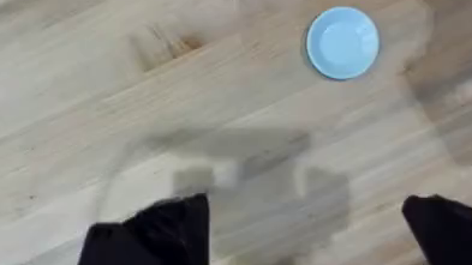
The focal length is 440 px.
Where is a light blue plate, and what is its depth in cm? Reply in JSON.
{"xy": [344, 36], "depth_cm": 48.7}
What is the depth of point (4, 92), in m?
0.493
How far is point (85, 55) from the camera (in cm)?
49.2
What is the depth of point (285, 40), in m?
0.492
